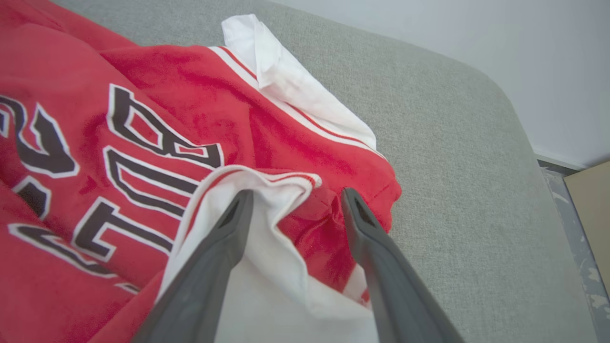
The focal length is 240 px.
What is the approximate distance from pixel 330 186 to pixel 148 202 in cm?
10.3

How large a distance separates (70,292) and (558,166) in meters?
1.17

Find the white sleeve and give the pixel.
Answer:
[267, 238]

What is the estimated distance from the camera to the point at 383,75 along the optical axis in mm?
244

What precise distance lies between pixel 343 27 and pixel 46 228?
1.054ft

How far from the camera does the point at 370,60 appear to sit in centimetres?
24.9

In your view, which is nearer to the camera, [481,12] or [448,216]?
[448,216]

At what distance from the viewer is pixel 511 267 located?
190 millimetres

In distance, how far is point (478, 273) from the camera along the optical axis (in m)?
0.18

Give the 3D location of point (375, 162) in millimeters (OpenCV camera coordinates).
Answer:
(48, -19, 159)

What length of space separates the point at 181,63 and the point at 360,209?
0.15 meters

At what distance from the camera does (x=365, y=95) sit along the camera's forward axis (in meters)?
0.22

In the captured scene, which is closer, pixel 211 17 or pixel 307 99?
pixel 307 99

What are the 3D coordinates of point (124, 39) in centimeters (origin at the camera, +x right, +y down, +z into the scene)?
(-13.0, -10.8, 16.2)

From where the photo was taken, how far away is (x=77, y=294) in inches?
3.64

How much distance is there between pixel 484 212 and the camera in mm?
204

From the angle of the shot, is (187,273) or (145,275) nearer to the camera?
(187,273)

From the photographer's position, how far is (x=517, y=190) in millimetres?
233
